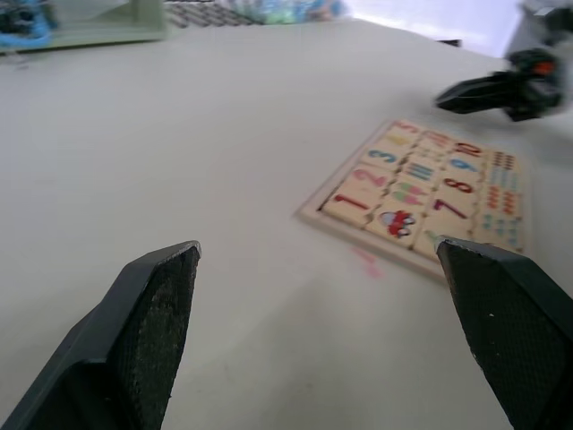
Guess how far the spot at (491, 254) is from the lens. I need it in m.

Around 0.080 m.

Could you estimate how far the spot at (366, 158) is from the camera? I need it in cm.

Somewhere near 26.3 cm.

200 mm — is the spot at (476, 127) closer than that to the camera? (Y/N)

N

